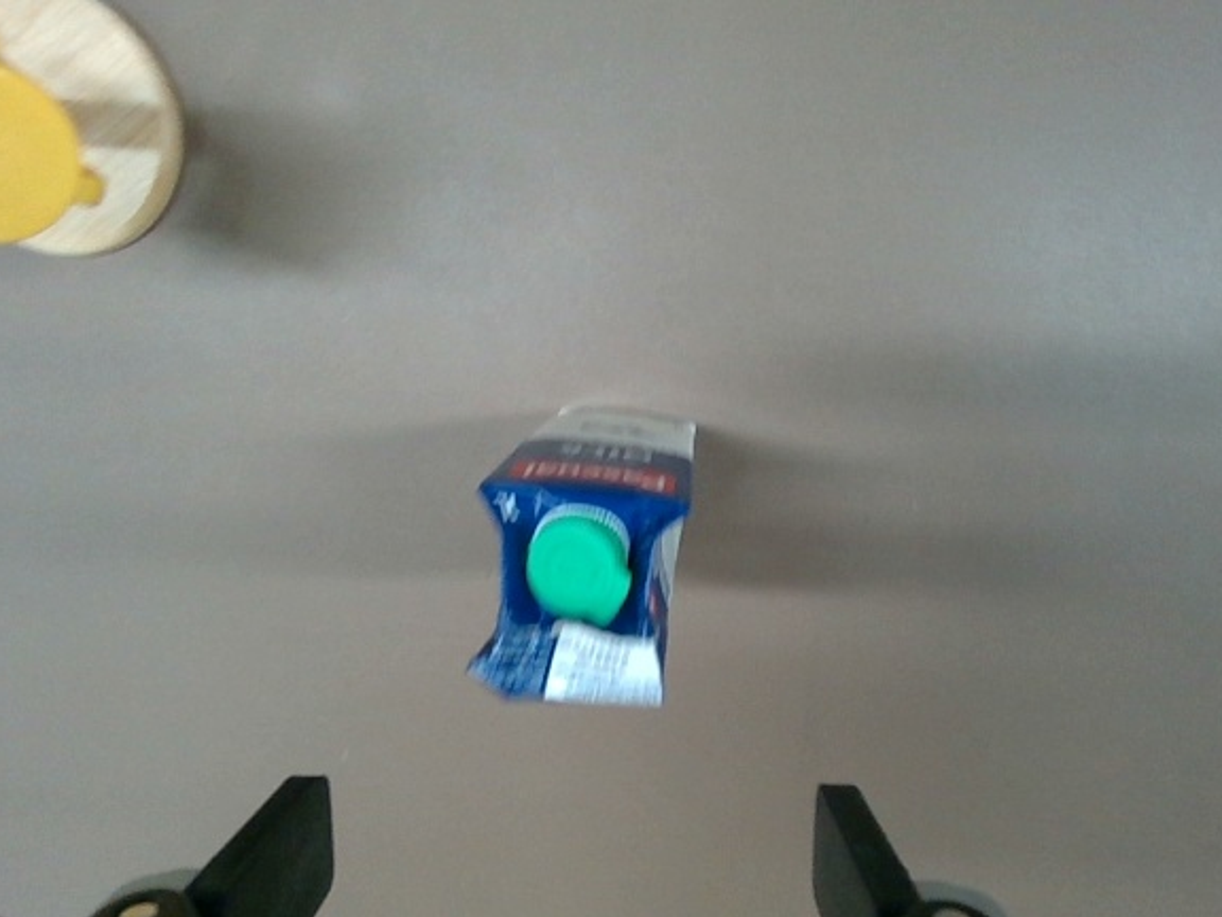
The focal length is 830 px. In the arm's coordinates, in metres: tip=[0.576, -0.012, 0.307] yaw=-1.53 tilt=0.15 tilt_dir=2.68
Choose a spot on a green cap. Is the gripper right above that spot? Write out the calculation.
Green cap: at (580, 578)
Spot straight below the gripper: (618, 635)
Error right in the image: about -0.011 m
Error up in the image: about 0.020 m
Image right, in the arm's axes = (cos(yaw), sin(yaw)) = (cos(-1.53), sin(-1.53)) = (0.041, -0.999)
Image up, in the arm's axes = (-sin(yaw), cos(yaw)) = (0.999, 0.041)
Move = error right * image right + error up * image up = -0.011 * (0.041, -0.999) + 0.020 * (0.999, 0.041) = (0.020, 0.012) m
New position = tip + move = (0.576, -0.012) + (0.020, 0.012) = (0.596, 0.000) m
Length of the move = sqrt(0.020^2 + 0.012^2) = 0.023 m
Lined up (within 0.02 m)? 0.023 >= 0.02, so no
